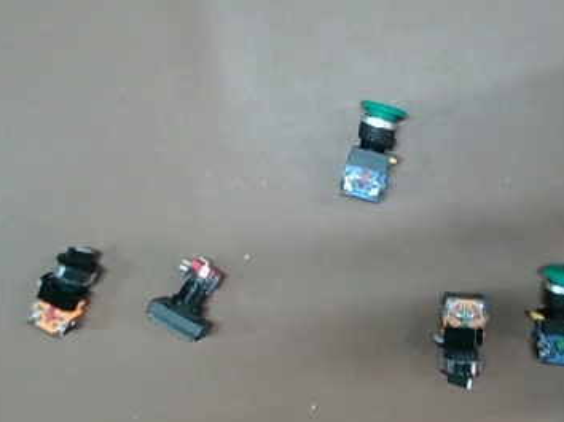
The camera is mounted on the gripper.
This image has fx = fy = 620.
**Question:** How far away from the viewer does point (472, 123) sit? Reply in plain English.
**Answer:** From the lens, point (472, 123) is about 49.9 centimetres away.

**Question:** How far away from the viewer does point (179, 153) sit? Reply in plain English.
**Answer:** From the lens, point (179, 153) is about 54.7 centimetres away.

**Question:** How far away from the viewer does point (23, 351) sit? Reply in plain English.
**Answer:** From the lens, point (23, 351) is about 58.8 centimetres away.

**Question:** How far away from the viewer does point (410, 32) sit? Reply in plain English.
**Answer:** From the lens, point (410, 32) is about 50.3 centimetres away.

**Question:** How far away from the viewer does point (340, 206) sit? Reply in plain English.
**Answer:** From the lens, point (340, 206) is about 52.4 centimetres away.

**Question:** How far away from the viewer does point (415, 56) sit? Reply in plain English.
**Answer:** From the lens, point (415, 56) is about 50.4 centimetres away.

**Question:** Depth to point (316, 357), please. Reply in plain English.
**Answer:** The range from the camera to point (316, 357) is 53.7 centimetres.

